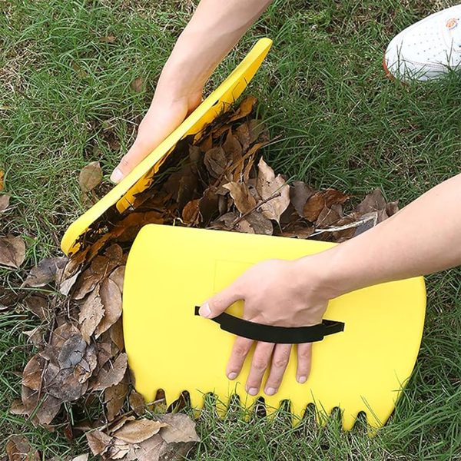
The range from the camera to the black handle strap located at (275,330) is one hundred twelve centimetres.
The real-world width of the brown dry leaf located at (273,191) is close to four centimetres.
The span of the black handle strap located at (275,330) along its longest direction is eighteen centimetres.
From one end to the other, the brown dry leaf located at (273,191) is roughly nine centimetres.
